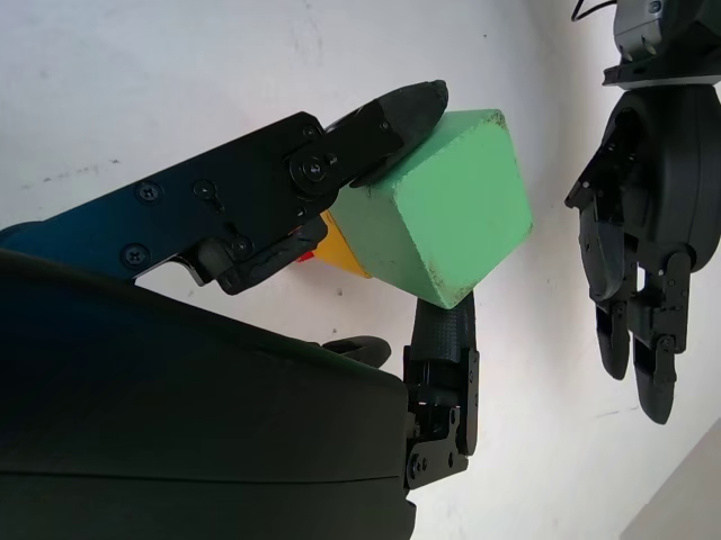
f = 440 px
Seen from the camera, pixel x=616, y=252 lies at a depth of 9.2 inches.
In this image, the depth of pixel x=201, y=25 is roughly 8.7 inches.
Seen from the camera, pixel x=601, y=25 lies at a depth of 14.4 inches.
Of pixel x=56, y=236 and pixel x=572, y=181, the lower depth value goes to pixel x=56, y=236.
